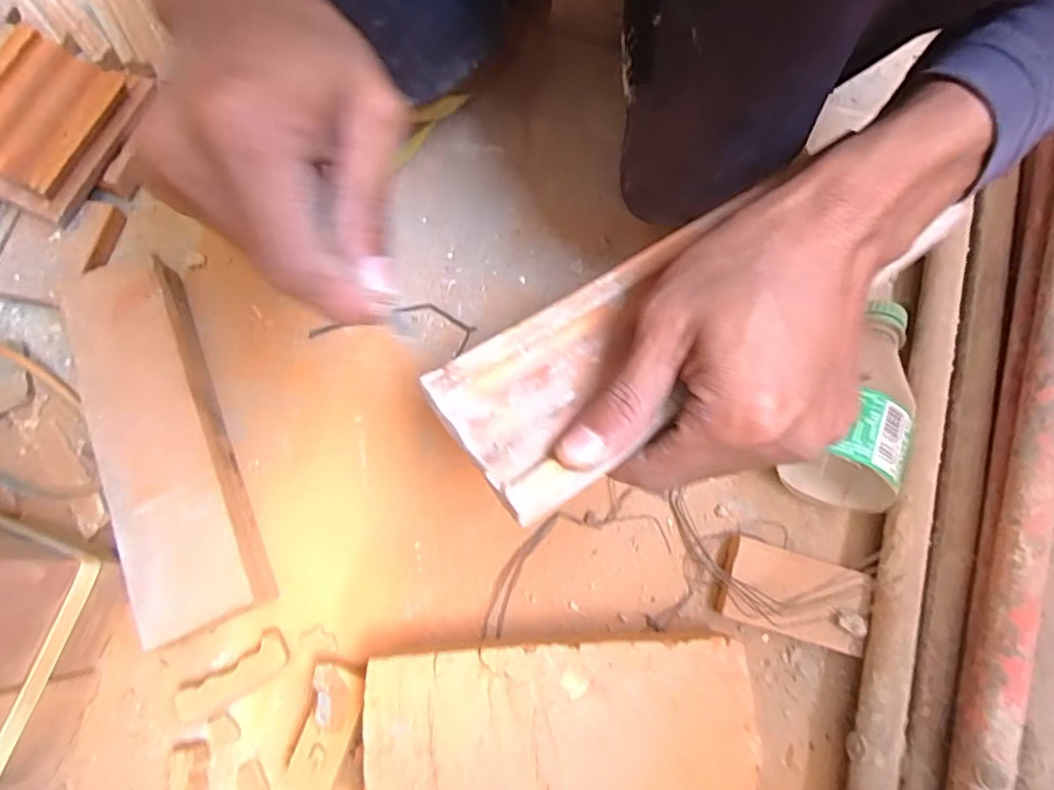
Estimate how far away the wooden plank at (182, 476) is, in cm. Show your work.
Edge pixels: (102, 266), (213, 623)
Physical size ≈ 22.6 cm
Apparent size = sqrt((213 - 102)^2 + (623 - 266)^2) = 374 px
Focal length ≈ 610 px
Depth = focal length * physical size / apparent size = 610 * 22.6 / 374 = 36.9 cm
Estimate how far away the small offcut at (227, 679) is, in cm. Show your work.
Edge pixels: (177, 715), (286, 642)
Physical size ≈ 7.4 cm
Apparent size = sqrt((286 - 177)^2 + (715 - 642)^2) = 131 px
Depth = focal length * physical size / apparent size = 610 * 7.4 / 131 = 34.5 cm
